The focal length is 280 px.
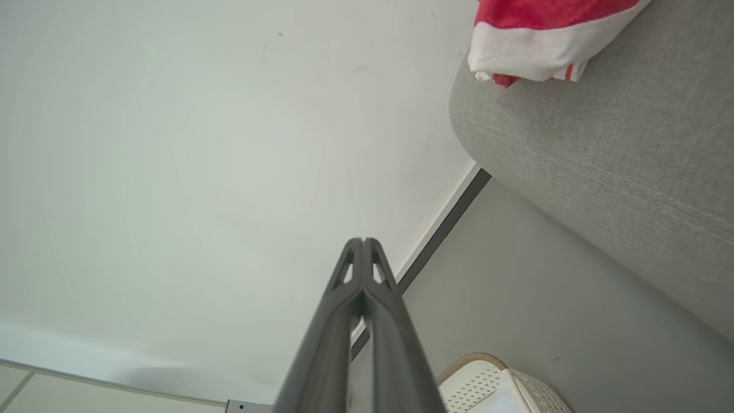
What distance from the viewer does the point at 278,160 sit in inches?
25.34

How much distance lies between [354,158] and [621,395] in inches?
24.72

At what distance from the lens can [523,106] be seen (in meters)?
0.247

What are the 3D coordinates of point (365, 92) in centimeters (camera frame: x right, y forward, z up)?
(0.0, 59.7, 29.5)

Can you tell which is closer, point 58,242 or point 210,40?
point 210,40

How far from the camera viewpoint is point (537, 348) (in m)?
0.494

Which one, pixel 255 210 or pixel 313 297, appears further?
pixel 313 297

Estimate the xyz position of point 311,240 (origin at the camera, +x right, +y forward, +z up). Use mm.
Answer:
(-147, 754, -31)

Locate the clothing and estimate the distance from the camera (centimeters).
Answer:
(539, 34), 14.5 centimeters

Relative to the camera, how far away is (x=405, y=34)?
0.554 m

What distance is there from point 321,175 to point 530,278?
50.8 centimetres

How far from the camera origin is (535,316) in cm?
51.6

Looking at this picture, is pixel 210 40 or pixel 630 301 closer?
pixel 630 301

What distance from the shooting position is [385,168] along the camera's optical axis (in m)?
0.684

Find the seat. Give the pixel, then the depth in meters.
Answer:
(602, 160), 0.179 meters

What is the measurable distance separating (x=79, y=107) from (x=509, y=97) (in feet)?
2.590

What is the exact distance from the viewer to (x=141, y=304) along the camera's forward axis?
786 millimetres

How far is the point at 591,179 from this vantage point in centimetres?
19.2

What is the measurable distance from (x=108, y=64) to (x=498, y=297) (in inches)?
36.51
